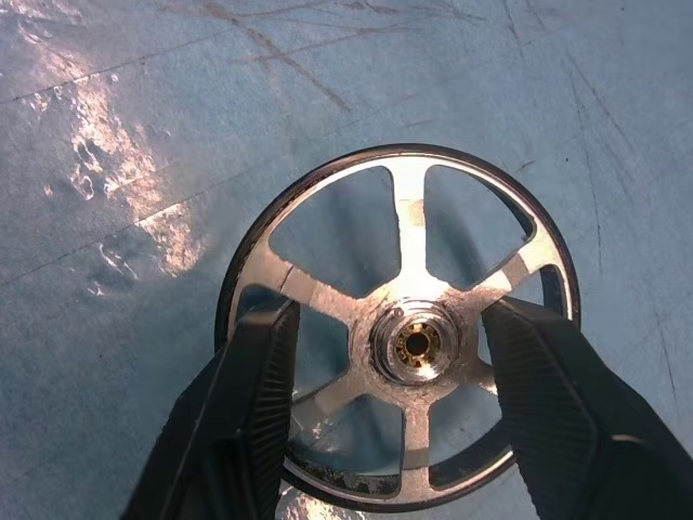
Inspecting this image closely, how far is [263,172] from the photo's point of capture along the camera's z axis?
0.12 meters

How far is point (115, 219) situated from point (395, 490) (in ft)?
0.31

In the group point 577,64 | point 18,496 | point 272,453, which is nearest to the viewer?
point 272,453

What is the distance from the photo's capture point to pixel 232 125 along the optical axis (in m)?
0.12

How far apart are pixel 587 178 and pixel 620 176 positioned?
0.02 m

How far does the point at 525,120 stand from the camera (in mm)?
154

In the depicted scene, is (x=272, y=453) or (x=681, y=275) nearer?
(x=272, y=453)

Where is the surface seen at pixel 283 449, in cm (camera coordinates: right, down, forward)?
(-1.1, 3.5, 8.0)

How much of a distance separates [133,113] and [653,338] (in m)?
0.20

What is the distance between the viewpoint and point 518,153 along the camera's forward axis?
15.1 centimetres

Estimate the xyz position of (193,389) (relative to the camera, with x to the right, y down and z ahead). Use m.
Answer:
(-0.024, 0.021, 0.068)

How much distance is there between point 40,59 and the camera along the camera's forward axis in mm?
103

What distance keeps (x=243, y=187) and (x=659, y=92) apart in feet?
0.60

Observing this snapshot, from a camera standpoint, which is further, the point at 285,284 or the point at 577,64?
the point at 577,64

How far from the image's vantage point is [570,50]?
6.51 inches

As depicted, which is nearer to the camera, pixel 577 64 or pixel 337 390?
pixel 337 390

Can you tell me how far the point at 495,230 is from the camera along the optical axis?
0.473 feet

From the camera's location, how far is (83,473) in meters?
0.10

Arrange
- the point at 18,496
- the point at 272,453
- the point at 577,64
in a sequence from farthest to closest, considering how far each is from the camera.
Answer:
the point at 577,64
the point at 18,496
the point at 272,453

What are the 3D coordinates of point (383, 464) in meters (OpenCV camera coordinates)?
(0.012, 0.056, 0.117)

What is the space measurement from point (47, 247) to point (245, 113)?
2.39 inches

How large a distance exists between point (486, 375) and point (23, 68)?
13.2cm

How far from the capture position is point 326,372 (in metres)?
0.11
